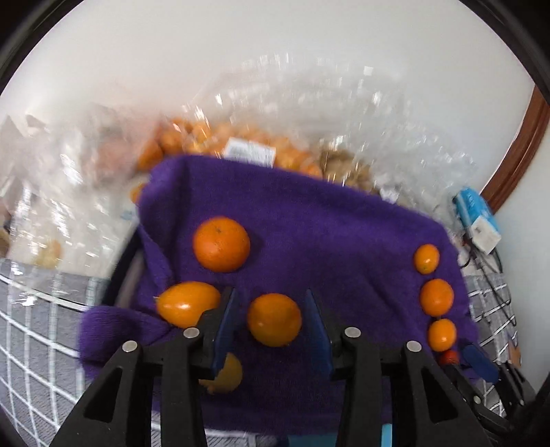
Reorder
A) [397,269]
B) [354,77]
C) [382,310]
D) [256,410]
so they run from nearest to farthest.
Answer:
1. [256,410]
2. [382,310]
3. [397,269]
4. [354,77]

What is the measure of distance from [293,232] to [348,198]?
6.8 centimetres

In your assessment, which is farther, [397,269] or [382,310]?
[397,269]

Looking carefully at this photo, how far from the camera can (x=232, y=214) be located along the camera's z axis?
19.2cm

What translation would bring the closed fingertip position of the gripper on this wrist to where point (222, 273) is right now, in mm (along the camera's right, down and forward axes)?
(-37, -8, 25)

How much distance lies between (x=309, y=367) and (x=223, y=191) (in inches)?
6.53

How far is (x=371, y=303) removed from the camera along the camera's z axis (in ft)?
0.537

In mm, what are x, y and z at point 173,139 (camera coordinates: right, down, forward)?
(-118, -120, 215)

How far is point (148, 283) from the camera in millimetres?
131

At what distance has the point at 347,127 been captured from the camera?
0.791ft

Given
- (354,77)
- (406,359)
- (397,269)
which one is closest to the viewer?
(406,359)

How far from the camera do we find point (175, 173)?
6.65 inches

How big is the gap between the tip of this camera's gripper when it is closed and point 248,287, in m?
0.029

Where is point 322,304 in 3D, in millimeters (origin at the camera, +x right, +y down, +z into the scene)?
(26, 33, 102)

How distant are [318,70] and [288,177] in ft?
0.551

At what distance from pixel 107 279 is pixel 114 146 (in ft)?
0.474

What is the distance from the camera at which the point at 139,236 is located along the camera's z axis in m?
0.134

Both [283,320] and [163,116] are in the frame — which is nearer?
[283,320]

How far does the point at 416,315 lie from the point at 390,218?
0.109 meters

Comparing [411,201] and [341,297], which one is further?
[411,201]

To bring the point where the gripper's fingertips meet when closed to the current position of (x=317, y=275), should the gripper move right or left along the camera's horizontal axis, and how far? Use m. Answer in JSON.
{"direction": "right", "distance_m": 0.038}

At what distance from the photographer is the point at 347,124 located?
0.787 feet

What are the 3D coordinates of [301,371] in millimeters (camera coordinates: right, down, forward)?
(20, 91, 123)

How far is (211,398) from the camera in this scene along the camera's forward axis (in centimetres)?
9.9

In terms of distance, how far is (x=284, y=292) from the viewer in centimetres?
15.6

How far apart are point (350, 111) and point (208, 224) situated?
0.236 metres

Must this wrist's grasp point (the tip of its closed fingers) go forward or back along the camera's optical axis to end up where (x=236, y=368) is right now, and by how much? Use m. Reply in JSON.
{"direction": "back", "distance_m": 0.028}
